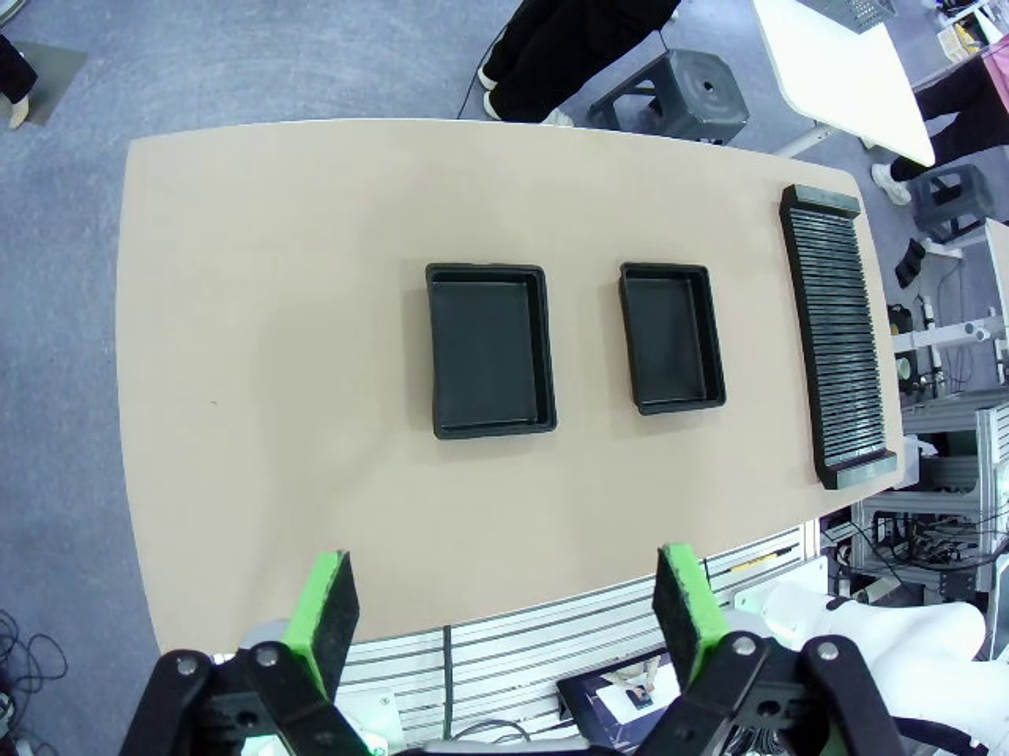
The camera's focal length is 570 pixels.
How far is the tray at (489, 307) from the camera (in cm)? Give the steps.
Physical size: about 18.9 cm
Opposite edges: (487, 265), (495, 435)
Apparent size = sqrt((495 - 487)^2 + (435 - 265)^2) = 170 px
Distance from the camera = focal length * physical size / apparent size = 570 * 18.9 / 170 = 63.4 cm
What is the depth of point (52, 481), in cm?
113.8
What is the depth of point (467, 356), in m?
0.634
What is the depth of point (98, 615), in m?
1.145
